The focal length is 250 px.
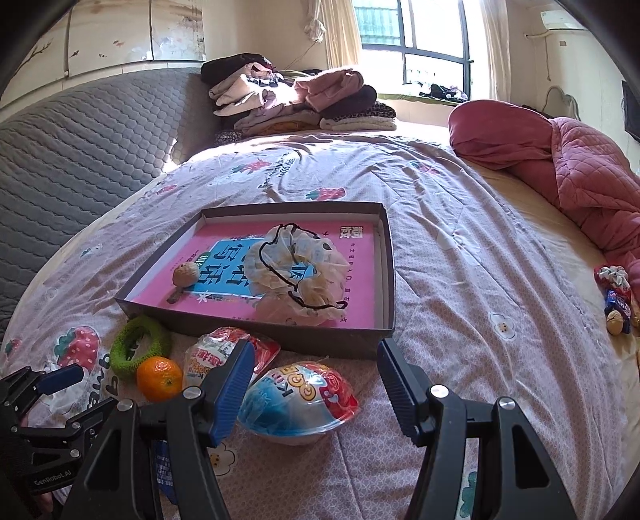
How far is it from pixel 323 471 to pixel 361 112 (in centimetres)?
128.3

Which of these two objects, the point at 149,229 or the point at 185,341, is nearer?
the point at 185,341

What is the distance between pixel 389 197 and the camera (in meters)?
0.399

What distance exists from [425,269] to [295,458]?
22.6 cm

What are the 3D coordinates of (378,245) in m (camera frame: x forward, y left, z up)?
(0.288, -0.073, 0.041)

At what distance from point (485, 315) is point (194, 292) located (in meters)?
0.307

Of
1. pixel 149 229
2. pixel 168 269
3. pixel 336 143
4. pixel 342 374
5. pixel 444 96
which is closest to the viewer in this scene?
pixel 342 374

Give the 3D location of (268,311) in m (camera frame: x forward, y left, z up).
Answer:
(0.190, 0.039, -0.025)

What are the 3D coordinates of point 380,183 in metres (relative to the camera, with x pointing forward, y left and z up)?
(0.448, -0.123, 0.190)

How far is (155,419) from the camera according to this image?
60mm

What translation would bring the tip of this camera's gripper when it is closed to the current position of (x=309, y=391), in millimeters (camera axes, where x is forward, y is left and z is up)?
(-13, 5, -20)

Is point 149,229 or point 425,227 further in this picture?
point 149,229

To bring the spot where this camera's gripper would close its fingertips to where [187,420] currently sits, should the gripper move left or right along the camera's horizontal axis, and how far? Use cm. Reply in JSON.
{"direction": "left", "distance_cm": 4.1}

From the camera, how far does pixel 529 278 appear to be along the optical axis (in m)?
0.217

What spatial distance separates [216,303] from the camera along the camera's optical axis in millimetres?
239

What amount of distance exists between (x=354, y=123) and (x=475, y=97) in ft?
8.427

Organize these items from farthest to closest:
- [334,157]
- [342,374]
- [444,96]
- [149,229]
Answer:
[444,96] → [334,157] → [149,229] → [342,374]

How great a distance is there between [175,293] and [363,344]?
22.3 cm

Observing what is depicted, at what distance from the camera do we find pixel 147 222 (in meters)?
0.438

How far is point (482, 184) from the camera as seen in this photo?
41.2 cm

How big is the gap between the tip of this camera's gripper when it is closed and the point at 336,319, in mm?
48

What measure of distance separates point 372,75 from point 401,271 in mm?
3271

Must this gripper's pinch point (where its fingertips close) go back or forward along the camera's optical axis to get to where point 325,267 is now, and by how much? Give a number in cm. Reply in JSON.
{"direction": "forward", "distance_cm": 7.1}

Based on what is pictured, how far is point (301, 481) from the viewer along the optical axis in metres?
0.116

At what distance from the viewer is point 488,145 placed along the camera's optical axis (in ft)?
1.718

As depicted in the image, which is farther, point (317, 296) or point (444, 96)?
point (444, 96)

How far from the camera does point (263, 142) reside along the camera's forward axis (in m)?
0.815
